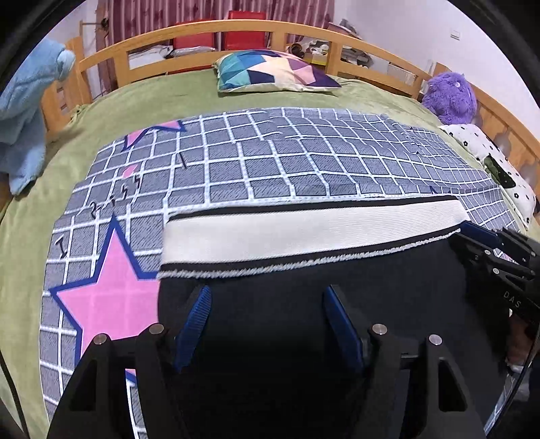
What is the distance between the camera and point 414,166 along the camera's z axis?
293mm

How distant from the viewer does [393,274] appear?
11.8cm

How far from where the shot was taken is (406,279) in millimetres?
116

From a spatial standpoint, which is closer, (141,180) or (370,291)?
(370,291)

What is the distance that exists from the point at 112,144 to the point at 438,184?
2.009 ft

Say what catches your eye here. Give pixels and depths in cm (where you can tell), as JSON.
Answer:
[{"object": "pink star", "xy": [114, 290], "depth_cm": 14.2}, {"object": "grey checked blanket", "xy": [303, 162], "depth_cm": 24.7}, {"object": "wide white waistband", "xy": [303, 230], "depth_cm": 11.9}, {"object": "wooden-railed bed", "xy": [202, 28]}, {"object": "purple plush", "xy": [449, 98]}]

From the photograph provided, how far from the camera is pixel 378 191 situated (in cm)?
23.6

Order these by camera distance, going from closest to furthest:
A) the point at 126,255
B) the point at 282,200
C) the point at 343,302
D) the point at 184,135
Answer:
the point at 343,302, the point at 126,255, the point at 282,200, the point at 184,135

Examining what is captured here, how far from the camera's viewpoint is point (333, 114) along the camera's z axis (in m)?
0.386

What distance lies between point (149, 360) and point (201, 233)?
76 mm

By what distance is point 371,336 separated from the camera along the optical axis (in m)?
0.068

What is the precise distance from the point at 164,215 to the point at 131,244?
0.044 meters

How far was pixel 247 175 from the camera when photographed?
22.7 centimetres

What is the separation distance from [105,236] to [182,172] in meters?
0.115

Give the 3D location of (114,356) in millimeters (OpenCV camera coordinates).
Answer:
(-60, 48, 55)

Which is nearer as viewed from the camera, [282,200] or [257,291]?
[257,291]

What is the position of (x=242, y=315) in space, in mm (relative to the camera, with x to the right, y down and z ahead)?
(-13, 42, 104)

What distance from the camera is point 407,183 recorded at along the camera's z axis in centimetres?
25.9
